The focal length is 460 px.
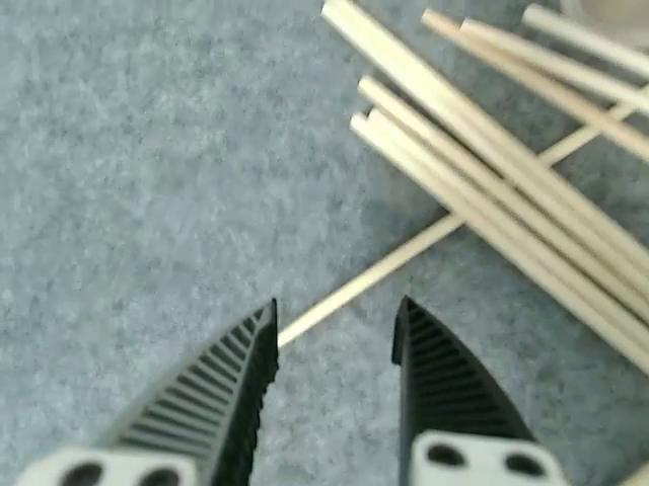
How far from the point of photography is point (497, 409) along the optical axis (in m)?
0.09

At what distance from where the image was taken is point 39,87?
0.21 meters

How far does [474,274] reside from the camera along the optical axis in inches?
6.85

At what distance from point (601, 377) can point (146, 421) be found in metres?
0.16

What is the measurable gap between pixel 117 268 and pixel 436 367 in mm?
158

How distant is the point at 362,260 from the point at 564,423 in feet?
0.31

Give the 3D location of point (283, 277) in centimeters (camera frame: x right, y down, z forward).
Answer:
(-1.7, 1.4, 19.0)

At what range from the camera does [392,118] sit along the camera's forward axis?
0.18m

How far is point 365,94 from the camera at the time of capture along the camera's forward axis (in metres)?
0.18

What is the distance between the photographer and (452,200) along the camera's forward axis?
17.4 cm

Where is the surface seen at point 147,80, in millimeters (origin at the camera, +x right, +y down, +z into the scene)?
(-76, -71, 200)

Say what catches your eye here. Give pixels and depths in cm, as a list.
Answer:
- single chopstick [374, 273]: 18.1 cm

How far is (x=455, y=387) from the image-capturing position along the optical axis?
92 mm

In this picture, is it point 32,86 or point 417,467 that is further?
point 32,86

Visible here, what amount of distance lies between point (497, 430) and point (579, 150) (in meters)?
0.12

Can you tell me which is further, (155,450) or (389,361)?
(389,361)

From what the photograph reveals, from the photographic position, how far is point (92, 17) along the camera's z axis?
20.5cm
